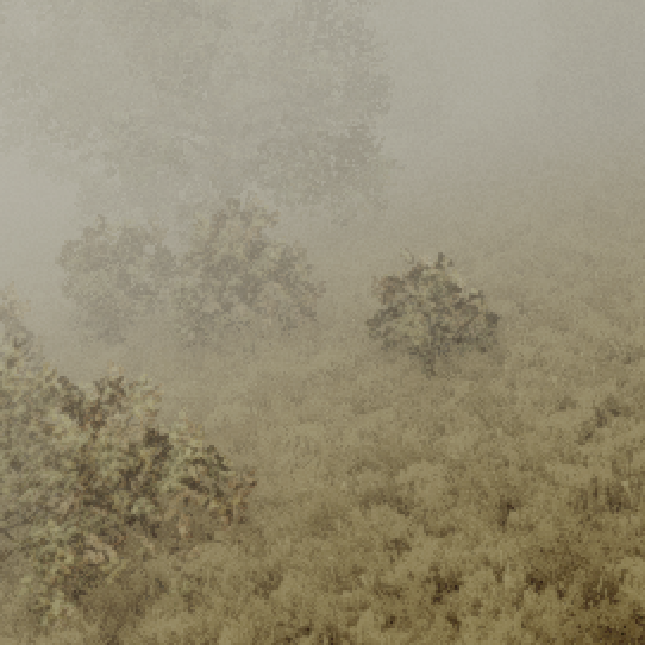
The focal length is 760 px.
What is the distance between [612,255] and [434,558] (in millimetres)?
10737

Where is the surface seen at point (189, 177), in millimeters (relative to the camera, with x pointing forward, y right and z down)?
(30058, -4983, -5726)

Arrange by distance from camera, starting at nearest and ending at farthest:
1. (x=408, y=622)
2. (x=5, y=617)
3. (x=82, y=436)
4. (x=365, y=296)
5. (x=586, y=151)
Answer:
(x=408, y=622), (x=82, y=436), (x=5, y=617), (x=365, y=296), (x=586, y=151)

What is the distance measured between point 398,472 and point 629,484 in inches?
114

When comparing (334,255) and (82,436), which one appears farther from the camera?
(334,255)

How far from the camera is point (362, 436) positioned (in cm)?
1134

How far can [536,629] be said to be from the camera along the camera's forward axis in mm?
6741

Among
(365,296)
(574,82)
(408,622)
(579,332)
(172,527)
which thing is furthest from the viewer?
(574,82)

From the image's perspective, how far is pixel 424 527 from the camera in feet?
29.9

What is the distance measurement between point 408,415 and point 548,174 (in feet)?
68.1

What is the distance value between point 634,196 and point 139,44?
15131mm

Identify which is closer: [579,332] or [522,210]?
[579,332]

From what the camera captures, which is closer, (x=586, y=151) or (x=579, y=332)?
(x=579, y=332)

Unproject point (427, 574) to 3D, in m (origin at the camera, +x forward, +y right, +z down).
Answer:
(7.66, 1.08, 2.48)

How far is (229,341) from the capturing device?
1704 cm

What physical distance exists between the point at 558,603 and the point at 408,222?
64.7 feet

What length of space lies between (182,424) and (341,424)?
3.10 metres

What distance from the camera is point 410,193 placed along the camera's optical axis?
2952 cm

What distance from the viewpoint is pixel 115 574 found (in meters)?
8.59

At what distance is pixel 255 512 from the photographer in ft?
32.4

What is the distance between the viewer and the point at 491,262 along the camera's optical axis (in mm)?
17437

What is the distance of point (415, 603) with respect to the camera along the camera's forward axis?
7333 millimetres
